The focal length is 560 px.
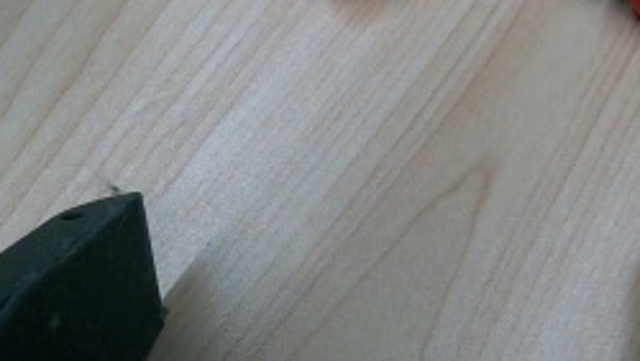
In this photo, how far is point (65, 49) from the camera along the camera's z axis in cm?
12.5

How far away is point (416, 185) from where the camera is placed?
0.103m

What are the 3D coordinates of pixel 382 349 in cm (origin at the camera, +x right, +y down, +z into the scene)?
(1.0, 2.8, 8.9)

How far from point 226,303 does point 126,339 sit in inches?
0.83

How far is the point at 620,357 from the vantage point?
0.084m

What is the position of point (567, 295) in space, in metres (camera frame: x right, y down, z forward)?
(0.042, 0.020, 0.090)

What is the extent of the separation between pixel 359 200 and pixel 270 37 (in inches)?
1.69

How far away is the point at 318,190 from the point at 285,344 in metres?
0.029

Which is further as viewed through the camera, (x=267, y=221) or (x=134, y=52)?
(x=134, y=52)

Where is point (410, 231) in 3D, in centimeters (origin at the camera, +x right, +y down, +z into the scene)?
(1.6, 0.9, 9.9)

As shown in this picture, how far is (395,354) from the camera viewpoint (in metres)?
0.089

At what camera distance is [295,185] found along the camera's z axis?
0.345 feet

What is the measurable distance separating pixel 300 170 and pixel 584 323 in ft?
0.189

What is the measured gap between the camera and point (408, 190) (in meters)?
0.102

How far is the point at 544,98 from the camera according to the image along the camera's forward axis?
10.9 centimetres

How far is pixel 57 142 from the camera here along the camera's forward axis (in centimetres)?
11.5

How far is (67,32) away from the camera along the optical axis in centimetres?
12.8

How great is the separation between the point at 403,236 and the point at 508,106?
35 mm

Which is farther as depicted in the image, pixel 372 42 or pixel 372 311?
pixel 372 42

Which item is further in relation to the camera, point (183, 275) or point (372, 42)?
point (372, 42)

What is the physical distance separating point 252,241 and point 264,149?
19 mm
